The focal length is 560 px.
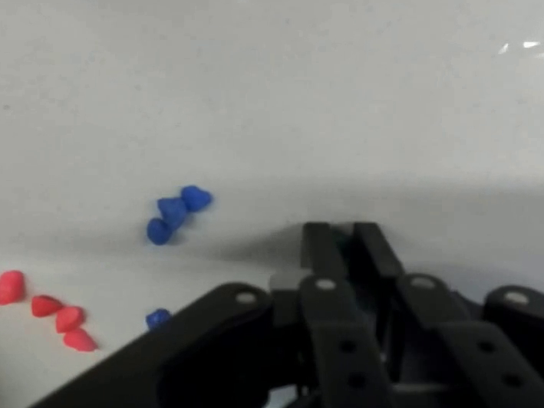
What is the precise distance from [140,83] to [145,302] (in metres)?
0.071

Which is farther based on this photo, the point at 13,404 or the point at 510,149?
the point at 13,404

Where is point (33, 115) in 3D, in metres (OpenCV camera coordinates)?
(-0.065, -0.024, 0.150)

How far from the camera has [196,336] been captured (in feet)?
0.344

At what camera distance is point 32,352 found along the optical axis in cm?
18.5

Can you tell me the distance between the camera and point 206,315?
0.112 metres

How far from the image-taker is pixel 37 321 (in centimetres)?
17.9

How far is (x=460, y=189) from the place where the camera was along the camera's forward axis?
16.8 centimetres

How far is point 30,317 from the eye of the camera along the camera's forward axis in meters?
0.178

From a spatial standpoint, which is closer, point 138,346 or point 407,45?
point 138,346

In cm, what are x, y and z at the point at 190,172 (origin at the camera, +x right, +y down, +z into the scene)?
(-2.3, -0.9, 16.0)

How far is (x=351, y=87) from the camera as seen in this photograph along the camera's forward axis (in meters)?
0.152

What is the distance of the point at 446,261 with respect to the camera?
17.8 cm

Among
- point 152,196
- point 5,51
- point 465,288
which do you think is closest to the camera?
point 5,51

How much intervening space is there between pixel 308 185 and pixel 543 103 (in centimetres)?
6.7

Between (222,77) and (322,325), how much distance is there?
75mm

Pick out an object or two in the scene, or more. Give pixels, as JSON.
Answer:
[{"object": "dark green trace", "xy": [343, 237]}]

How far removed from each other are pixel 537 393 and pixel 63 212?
12.9 cm
